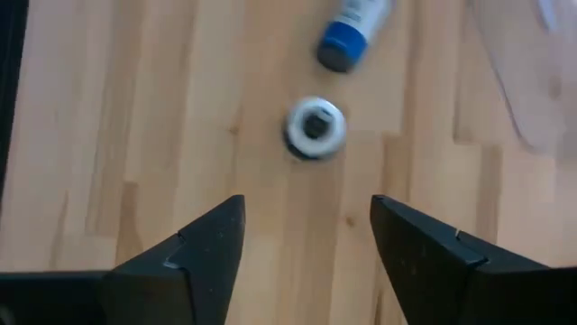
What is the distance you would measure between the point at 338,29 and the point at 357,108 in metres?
0.062

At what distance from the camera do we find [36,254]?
0.765 feet

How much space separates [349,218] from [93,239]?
20.7 centimetres

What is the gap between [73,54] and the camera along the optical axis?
9.31 inches

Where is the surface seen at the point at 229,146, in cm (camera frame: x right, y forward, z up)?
(-4.7, 23.7, 1.2)

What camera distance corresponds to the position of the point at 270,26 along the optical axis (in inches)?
9.41

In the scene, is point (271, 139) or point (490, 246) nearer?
point (490, 246)

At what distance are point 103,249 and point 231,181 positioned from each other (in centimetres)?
11.7

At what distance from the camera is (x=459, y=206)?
0.237 metres

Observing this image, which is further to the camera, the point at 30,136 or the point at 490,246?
the point at 30,136

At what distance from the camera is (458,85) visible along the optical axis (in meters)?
0.240

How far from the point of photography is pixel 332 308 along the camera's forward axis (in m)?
0.235

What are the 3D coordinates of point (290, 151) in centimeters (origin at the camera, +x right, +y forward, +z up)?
(0.3, 23.7, 0.8)

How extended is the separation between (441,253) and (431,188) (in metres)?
0.190

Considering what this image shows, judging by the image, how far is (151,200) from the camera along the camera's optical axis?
0.771ft

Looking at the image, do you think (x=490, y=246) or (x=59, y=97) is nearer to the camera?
(x=490, y=246)

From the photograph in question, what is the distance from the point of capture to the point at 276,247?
0.236 metres
